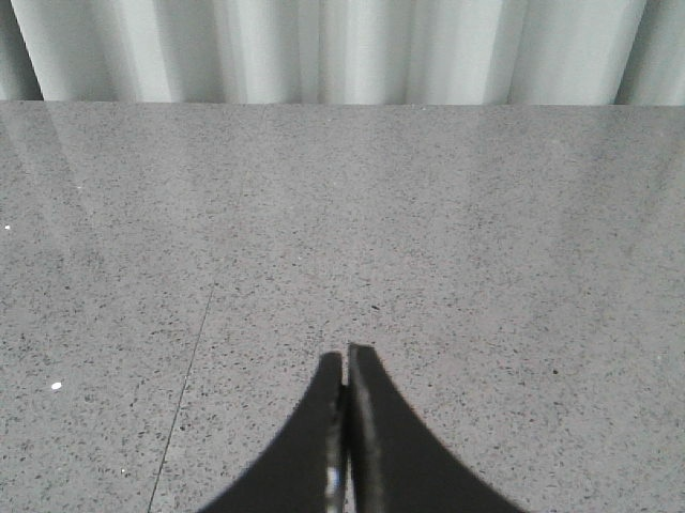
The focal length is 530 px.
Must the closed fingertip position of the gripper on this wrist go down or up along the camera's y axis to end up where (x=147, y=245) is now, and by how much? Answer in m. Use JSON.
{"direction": "up", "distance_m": 0.031}

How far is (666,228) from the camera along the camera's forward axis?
471 millimetres

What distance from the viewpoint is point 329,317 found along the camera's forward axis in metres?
0.381

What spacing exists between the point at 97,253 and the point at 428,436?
0.414 metres

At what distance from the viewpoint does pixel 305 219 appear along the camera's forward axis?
0.476 metres

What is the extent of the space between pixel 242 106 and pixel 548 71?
383mm

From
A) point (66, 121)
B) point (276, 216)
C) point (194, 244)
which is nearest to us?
point (194, 244)

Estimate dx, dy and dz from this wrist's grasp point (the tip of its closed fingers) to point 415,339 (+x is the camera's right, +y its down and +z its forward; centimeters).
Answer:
(5.0, 3.4, 25.0)

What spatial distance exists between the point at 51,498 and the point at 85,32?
0.547 meters

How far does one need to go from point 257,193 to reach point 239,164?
0.201ft

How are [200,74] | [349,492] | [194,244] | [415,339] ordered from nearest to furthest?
[349,492]
[415,339]
[194,244]
[200,74]

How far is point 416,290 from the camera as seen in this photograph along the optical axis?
40.5cm

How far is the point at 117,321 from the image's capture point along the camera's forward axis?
1.236ft

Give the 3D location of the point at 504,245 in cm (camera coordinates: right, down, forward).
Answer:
(14.1, 0.1, 45.0)

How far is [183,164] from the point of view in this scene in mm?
549

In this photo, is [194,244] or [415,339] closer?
[415,339]

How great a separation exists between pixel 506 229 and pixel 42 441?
0.380 metres

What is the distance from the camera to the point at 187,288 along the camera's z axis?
0.404 metres

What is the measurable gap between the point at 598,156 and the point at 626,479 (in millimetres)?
380

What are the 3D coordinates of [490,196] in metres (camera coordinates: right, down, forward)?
(0.146, -0.046, 0.509)

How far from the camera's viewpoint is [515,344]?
14.34 inches

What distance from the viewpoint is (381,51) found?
63.5cm

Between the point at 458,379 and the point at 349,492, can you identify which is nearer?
the point at 349,492

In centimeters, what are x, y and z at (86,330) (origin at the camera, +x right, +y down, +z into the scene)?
(-17.6, 6.0, 36.9)

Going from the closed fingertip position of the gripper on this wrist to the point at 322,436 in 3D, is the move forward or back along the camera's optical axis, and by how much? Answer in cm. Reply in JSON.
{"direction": "back", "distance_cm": 3.7}

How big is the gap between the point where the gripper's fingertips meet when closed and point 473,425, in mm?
226

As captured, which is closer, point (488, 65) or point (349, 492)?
point (349, 492)
